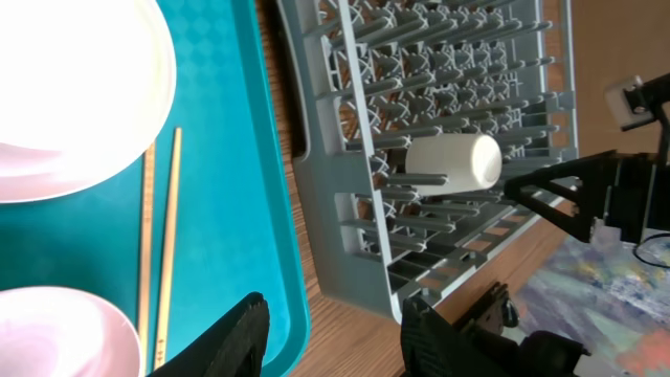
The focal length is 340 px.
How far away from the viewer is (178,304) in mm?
278

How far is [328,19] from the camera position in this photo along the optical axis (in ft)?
0.894

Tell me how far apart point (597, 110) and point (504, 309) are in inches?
20.46

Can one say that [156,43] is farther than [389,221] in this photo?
No

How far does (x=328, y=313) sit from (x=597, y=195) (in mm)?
279

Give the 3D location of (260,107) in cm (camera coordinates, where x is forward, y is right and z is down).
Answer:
(30.8, -6.9, -7.4)

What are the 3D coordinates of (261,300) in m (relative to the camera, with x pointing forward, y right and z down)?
(0.089, -0.020, 0.029)

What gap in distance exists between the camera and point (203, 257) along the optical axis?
289 millimetres

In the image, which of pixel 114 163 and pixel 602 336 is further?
pixel 602 336

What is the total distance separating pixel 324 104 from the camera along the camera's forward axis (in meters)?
0.294

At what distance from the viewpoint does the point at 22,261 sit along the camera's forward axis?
0.218 metres

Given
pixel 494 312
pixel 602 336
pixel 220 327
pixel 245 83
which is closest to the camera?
pixel 220 327

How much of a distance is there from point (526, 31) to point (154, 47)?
0.551 m

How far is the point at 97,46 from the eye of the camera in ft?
0.771

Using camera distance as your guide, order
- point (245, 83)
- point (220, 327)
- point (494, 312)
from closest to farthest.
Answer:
point (220, 327) < point (245, 83) < point (494, 312)

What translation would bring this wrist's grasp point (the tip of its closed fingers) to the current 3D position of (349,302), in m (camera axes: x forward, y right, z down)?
(0.249, 0.014, 0.081)

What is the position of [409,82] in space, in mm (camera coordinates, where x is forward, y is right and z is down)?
(353, 77, -111)

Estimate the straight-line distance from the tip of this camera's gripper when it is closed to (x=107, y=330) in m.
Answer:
0.210

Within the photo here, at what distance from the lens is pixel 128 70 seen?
0.807 ft

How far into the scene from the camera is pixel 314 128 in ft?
1.002

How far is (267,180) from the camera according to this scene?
0.321 metres

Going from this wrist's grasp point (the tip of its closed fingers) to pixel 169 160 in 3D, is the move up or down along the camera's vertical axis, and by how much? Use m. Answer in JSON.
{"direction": "up", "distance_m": 0.056}

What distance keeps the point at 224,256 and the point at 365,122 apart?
0.169m

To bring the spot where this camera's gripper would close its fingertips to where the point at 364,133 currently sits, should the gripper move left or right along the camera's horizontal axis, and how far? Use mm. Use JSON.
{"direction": "right", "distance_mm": 23}

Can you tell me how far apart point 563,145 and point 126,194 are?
2.118ft

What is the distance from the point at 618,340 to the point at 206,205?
1.069 metres

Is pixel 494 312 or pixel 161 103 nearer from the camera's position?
pixel 161 103
